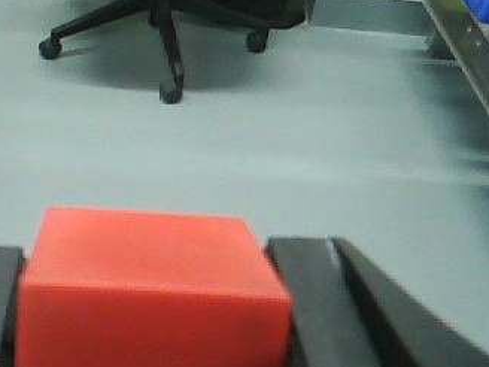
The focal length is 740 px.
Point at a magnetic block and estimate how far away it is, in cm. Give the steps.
Location: (154, 322)
Edge pixels: (17, 340), (286, 340)
Span in pixels = 286 - 17 = 269 px
Actual span ~ 3.2 cm
Distance = focal length * actual span / span in pixels = 740 * 3.2 / 269 = 8.8 cm
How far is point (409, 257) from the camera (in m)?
1.452
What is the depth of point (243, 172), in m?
1.631
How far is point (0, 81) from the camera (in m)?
1.871
